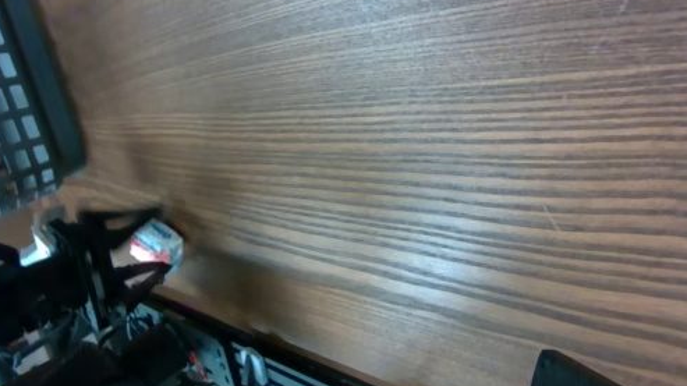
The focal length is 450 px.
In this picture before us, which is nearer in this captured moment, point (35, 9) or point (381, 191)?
point (381, 191)

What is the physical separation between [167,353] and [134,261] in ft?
0.462

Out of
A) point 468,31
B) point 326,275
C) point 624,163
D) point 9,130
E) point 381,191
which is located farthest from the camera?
point 9,130

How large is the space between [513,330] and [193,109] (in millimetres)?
302

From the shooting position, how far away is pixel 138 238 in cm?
47.7

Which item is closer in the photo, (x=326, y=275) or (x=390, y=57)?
(x=390, y=57)

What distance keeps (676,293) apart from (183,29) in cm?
36.3

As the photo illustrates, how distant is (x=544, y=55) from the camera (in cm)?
20.9

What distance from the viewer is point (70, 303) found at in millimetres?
375

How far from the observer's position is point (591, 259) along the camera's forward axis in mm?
227

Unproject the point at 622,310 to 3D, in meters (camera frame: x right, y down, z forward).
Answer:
(0.135, 0.057, 0.226)

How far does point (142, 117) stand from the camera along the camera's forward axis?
17.58 inches

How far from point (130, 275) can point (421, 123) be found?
361mm

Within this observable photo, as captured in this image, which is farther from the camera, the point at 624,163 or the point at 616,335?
the point at 616,335

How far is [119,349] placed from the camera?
476 millimetres

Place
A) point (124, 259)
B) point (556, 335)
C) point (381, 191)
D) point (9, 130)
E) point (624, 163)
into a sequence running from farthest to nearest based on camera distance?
1. point (124, 259)
2. point (9, 130)
3. point (381, 191)
4. point (556, 335)
5. point (624, 163)

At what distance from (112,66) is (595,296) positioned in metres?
0.460

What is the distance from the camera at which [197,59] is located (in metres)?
0.361

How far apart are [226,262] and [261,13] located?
24.4 centimetres

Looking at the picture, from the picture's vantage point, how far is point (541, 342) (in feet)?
0.848

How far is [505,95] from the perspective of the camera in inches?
8.85

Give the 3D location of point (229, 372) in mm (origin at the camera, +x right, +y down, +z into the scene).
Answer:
(-119, 187, 458)

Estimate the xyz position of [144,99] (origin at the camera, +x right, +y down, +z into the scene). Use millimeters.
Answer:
(-196, -92, 433)
